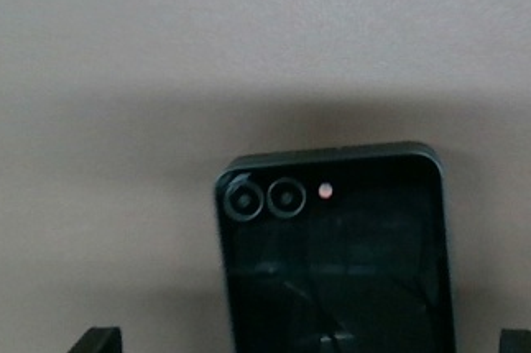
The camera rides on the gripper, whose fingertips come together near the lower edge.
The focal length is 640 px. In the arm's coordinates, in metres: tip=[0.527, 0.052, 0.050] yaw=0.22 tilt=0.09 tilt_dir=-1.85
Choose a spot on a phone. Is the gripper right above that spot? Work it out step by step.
Phone: at (334, 243)
Going straight down, the gripper lands at: (321, 296)
Error right in the picture ≈ 0.004 m
Error up in the picture ≈ 0.017 m
Picture right, in the arm's axes = (cos(yaw), sin(yaw)) = (cos(0.22), sin(0.22)) = (0.976, 0.218)
Picture up, in the arm's axes = (-sin(yaw), cos(yaw)) = (-0.218, 0.976)
Move = error right × picture right + error up × picture up = 0.004 × (0.976, 0.218) + 0.017 × (-0.218, 0.976) = (0.000, 0.017) m
Goal = tip + move = (0.527, 0.052) + (0.000, 0.017) = (0.527, 0.069) m
Length of the move = √(0.000² + 0.017²) = 0.017 m
Lined up (within 0.02 m)? 0.017 < 0.02, so yes
